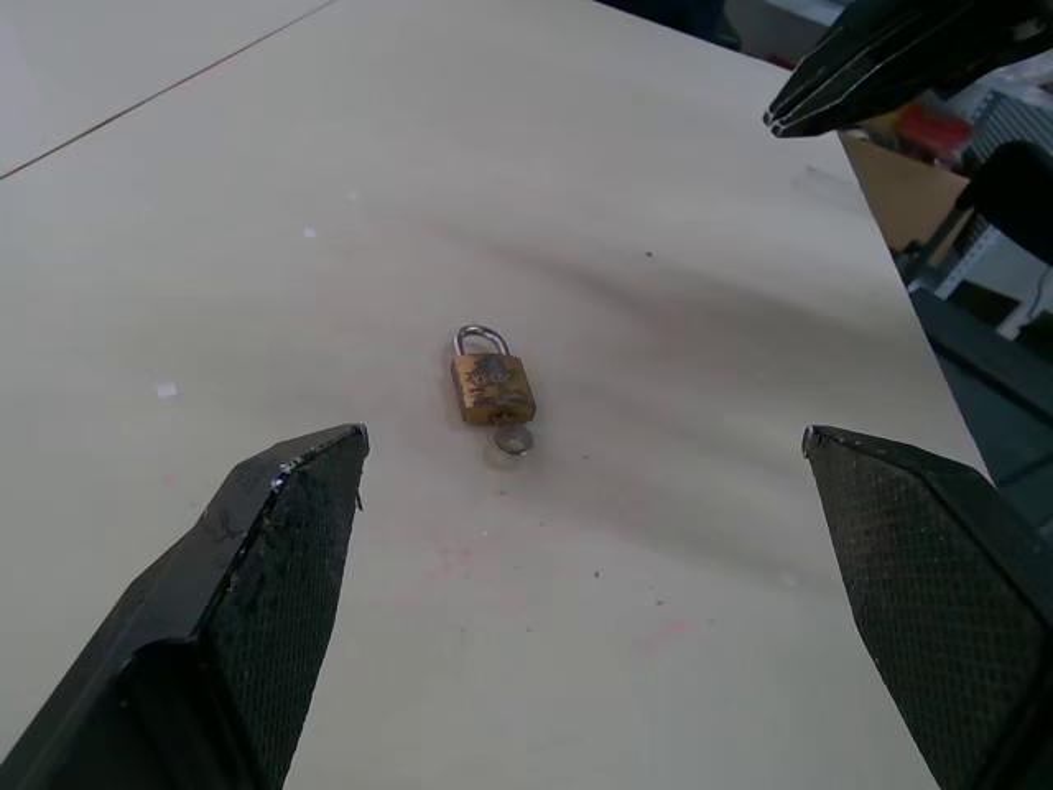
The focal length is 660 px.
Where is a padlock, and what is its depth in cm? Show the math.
Location: (491, 385)
Edge pixels: (455, 384), (522, 367)
Apparent size = √((522 - 455)² + (384 - 367)²) = 69 px
Actual size ≈ 2.2 cm
Depth = focal length × actual size / apparent size = 660 × 2.2 / 69 = 21.0 cm
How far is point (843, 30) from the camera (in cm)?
15.3
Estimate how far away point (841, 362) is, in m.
0.281
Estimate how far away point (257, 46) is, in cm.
34.7
